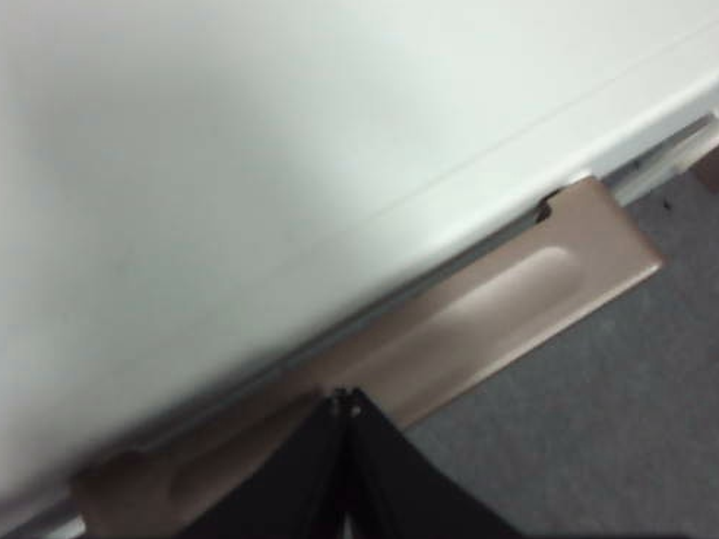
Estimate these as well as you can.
**where's the beige bar handle at <452, 338> from the tool tip, lateral vertical and depth
Reply in plain English.**
It needs 22 mm to the right, 8 mm up and 25 mm forward.

